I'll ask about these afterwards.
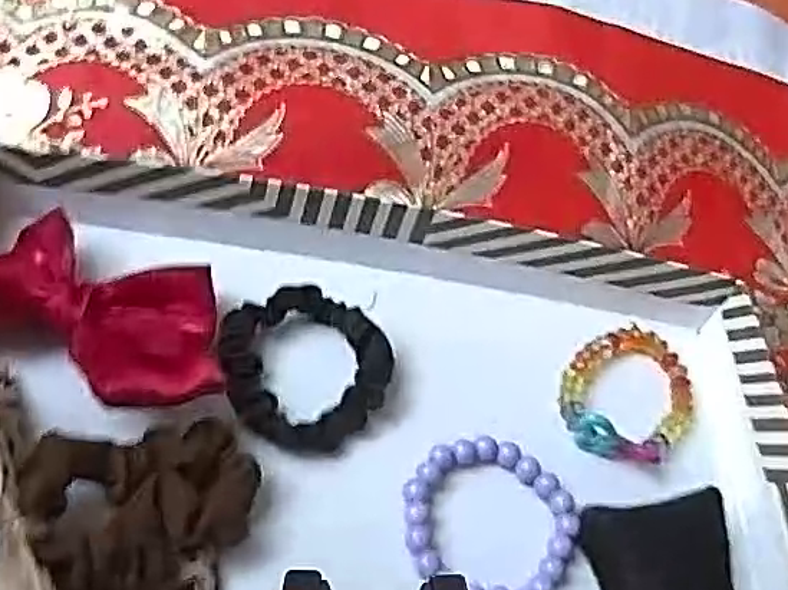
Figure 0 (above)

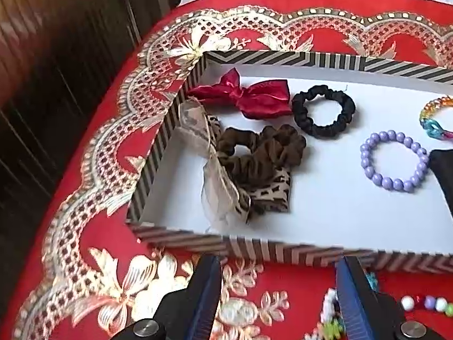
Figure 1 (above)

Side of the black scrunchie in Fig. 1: right.
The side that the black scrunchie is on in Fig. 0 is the left.
